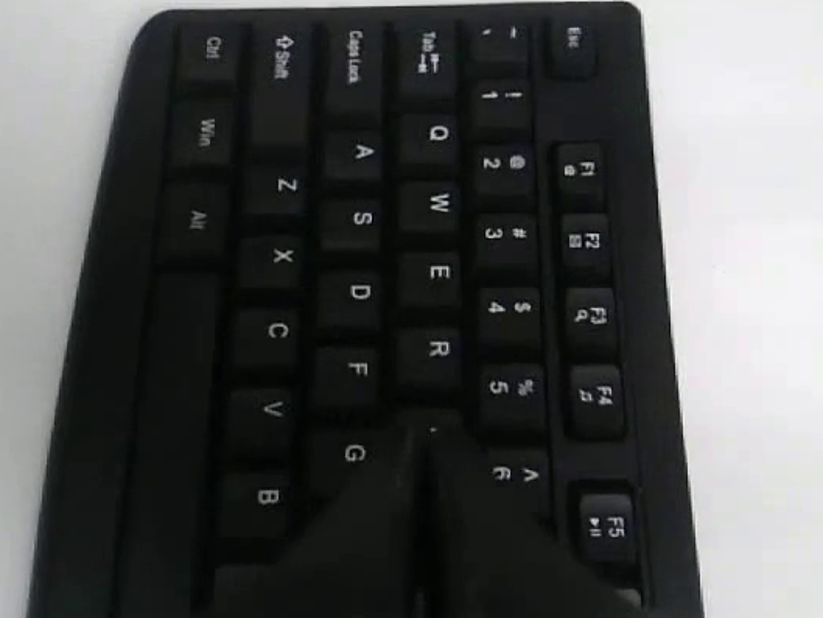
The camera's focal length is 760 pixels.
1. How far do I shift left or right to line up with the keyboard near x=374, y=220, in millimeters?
10 mm to the left, approximately.
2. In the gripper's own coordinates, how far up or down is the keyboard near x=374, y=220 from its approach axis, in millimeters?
The gripper should go 28 mm up.
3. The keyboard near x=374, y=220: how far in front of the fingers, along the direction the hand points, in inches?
I'd say 3.2 in.
